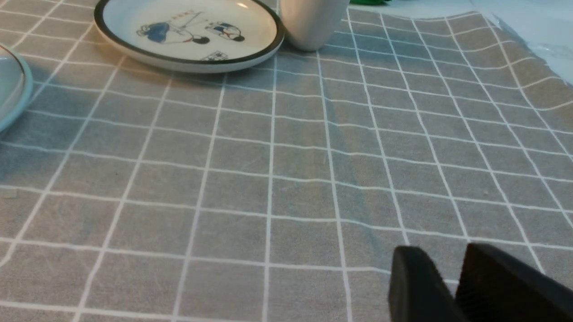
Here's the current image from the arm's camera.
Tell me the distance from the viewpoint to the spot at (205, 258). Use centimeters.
25.0
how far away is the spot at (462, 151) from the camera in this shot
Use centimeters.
37.5
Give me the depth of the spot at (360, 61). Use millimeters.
475
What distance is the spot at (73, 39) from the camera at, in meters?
0.410
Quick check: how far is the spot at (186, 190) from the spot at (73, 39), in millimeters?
231
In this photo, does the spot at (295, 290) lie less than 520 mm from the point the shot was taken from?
Yes
